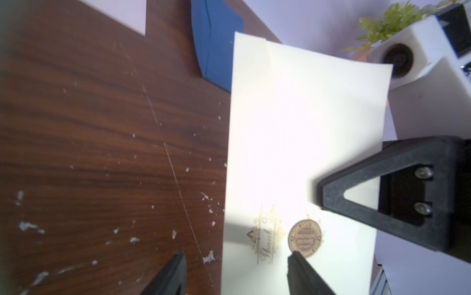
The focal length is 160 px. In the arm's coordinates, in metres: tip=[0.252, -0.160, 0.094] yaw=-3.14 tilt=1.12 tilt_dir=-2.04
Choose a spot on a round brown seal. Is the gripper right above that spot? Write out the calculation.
Round brown seal: at (305, 235)
Going straight down, the gripper lands at: (236, 254)
Offset right in the picture ≈ 0.029 m
Offset up in the picture ≈ 0.009 m
Picture right, in the arm's axes = (cos(yaw), sin(yaw)) = (cos(-3.14), sin(-3.14)) = (-1.000, -0.002)
Picture up, in the arm's axes = (-sin(yaw), cos(yaw)) = (0.002, -1.000)
Move = offset right × picture right + offset up × picture up = 0.029 × (-1.000, -0.002) + 0.009 × (0.002, -1.000) = (-0.029, -0.009) m
Goal = tip + move = (0.252, -0.160) + (-0.029, -0.009) = (0.223, -0.169) m
Length of the move = √((-0.029)² + (-0.009)²) = 0.030 m
Lined up (within 0.02 m)? 0.030 ≥ 0.02, so no
